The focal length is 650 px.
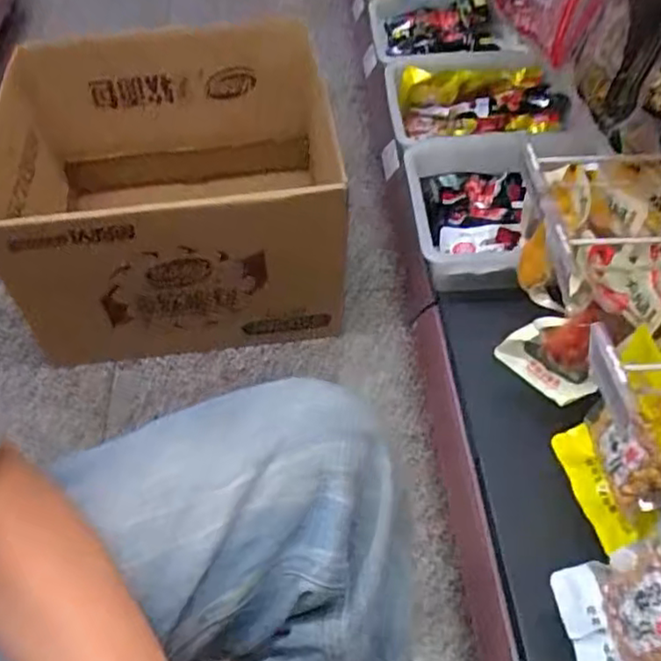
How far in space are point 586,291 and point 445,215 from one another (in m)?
0.391

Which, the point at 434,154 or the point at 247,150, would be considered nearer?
the point at 434,154

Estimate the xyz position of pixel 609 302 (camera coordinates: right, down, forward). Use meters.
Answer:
(0.268, -0.027, 0.631)

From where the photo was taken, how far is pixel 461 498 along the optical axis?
85.4cm

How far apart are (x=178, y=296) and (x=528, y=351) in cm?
52.3

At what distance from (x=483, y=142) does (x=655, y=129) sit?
0.430 m

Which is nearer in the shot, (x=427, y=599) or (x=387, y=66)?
(x=427, y=599)

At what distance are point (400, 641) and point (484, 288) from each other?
0.557 m

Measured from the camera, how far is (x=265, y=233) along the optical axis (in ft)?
2.852

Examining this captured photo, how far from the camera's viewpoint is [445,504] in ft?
2.836

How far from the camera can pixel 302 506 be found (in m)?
0.407

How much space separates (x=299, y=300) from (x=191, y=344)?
20.6 cm

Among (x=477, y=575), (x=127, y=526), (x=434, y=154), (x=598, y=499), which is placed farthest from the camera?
(x=434, y=154)

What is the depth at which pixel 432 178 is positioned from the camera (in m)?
1.085

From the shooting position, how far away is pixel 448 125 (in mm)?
1189

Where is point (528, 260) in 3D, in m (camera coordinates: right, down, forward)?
(0.227, -0.080, 0.750)

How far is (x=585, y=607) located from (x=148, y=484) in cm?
39.6

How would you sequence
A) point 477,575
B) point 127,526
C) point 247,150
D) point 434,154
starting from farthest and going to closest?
point 247,150 → point 434,154 → point 477,575 → point 127,526

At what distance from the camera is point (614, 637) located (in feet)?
1.725

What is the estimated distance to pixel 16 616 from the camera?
0.325 metres

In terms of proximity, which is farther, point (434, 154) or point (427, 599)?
point (434, 154)

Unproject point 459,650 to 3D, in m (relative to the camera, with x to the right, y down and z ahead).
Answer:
(0.151, 0.375, 0.759)

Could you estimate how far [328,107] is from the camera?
1.205 meters
